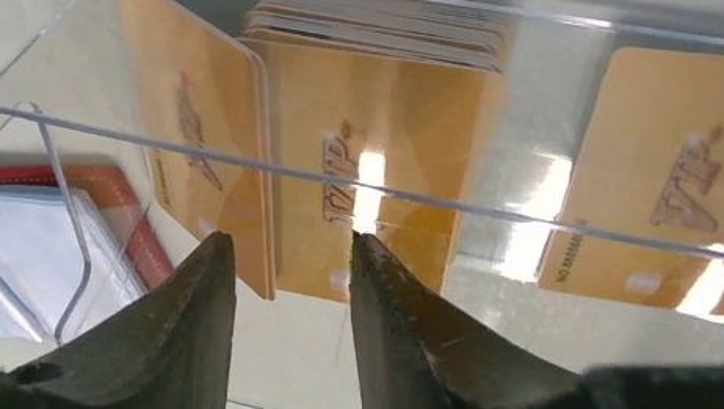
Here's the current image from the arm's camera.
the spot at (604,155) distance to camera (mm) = 169
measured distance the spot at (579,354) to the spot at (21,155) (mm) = 203
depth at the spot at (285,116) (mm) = 150
